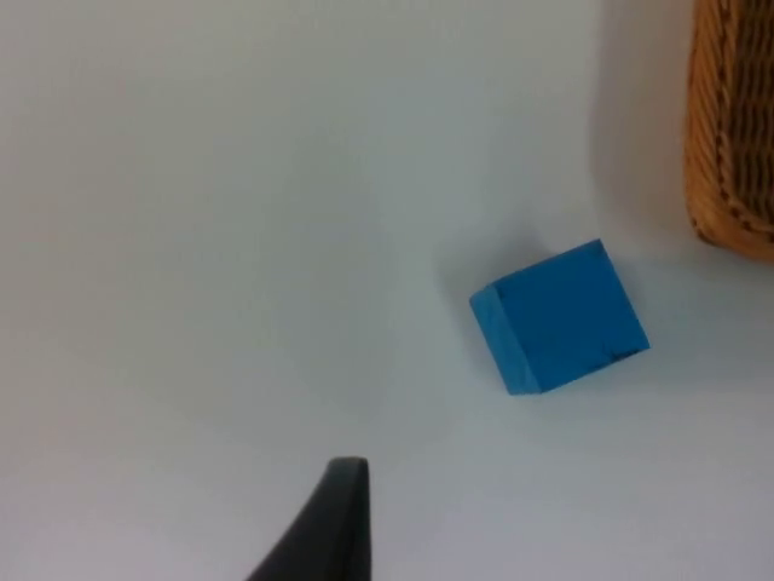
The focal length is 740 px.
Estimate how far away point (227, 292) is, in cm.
33.1
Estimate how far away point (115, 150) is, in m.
0.337
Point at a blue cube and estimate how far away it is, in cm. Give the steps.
Pixel: (558, 321)
Edge pixels: (490, 350), (624, 292)
Apparent size = sqrt((624 - 490)^2 + (350 - 292)^2) = 146 px
Real size ≈ 6.3 cm
Depth = focal length * real size / apparent size = 740 * 6.3 / 146 = 31.9 cm
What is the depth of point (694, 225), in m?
0.357
